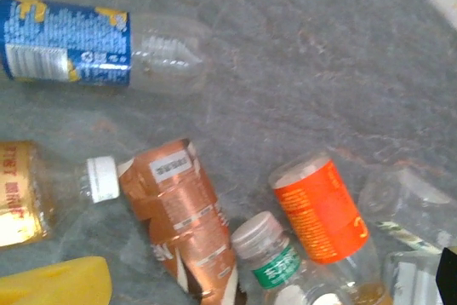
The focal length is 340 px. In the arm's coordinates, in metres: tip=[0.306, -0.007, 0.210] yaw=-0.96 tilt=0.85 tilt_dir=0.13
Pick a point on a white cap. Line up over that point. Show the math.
White cap: pixel (100, 168)
Where the gripper would land: (170, 249)
Offset right in the image ≈ -0.049 m
Offset up in the image ≈ 0.052 m
Image right, in the arm's axes = (cos(yaw), sin(yaw)) = (cos(-0.96), sin(-0.96)) = (0.574, -0.819)
Image up, in the arm's axes = (-sin(yaw), cos(yaw)) = (0.819, 0.574)
Move = offset right × image right + offset up × image up = -0.049 × (0.574, -0.819) + 0.052 × (0.819, 0.574) = (0.014, 0.070) m
Target = tip + move = (0.306, -0.007) + (0.014, 0.070) = (0.320, 0.063) m
Distance to move = √(0.014² + 0.070²) = 0.071 m
Already lined up (within 0.02 m)? 0.071 ≥ 0.02, so no
